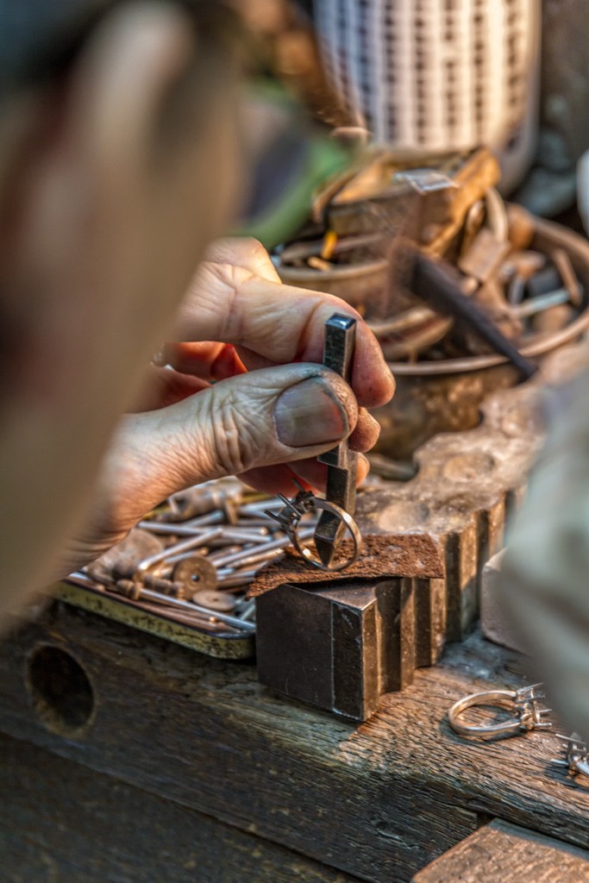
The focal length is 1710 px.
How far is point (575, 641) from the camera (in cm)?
29.0
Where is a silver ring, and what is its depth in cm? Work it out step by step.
Pixel: (502, 700)
Opposite edges: (448, 716), (548, 708)
Apparent size = √((548 - 448)² + (716 - 708)²) = 100 px
Actual size ≈ 2.5 cm
Depth = focal length · actual size / apparent size = 1710 · 2.5 / 100 = 42.8 cm
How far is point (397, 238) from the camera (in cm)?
55.3
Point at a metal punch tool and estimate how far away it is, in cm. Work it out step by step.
Pixel: (335, 475)
Opposite edges: (322, 568), (342, 316)
Apparent size = √((342 - 322)² + (568 - 316)²) = 253 px
Actual size ≈ 6.1 cm
Depth = focal length · actual size / apparent size = 1710 · 6.1 / 253 = 41.2 cm
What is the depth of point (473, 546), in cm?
44.6
